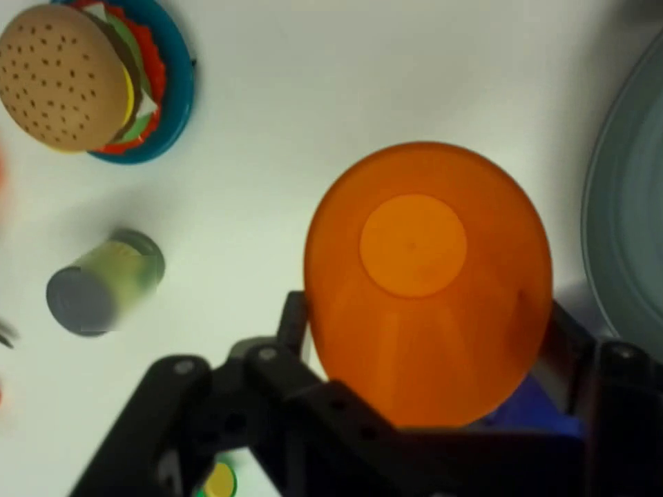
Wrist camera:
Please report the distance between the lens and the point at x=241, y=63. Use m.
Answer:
~0.280 metres
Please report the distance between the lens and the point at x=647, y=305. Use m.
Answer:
~0.289 metres
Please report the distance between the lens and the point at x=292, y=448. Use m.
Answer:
~0.101 metres
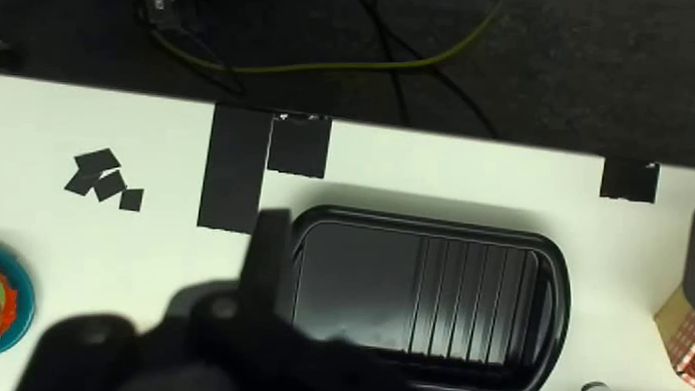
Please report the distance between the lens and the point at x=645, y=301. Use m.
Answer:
~0.682 metres
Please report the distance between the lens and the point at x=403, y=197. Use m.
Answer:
~0.649 metres
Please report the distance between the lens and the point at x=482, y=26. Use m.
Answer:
~1.380 metres
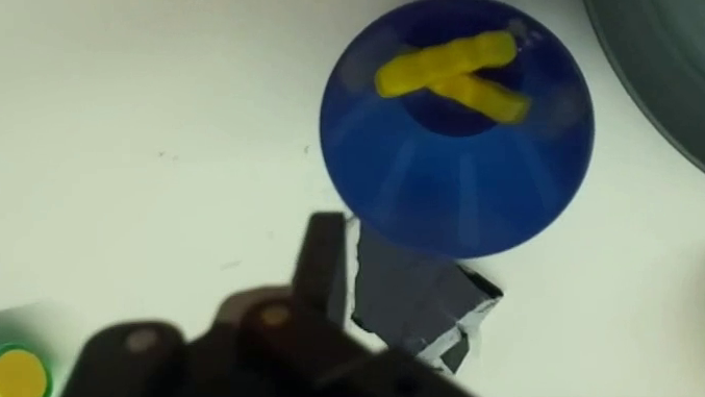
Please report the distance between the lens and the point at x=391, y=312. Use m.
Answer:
~0.336 metres
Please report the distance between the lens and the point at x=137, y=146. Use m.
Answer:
~0.322 metres
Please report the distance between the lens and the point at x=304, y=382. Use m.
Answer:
~0.100 metres
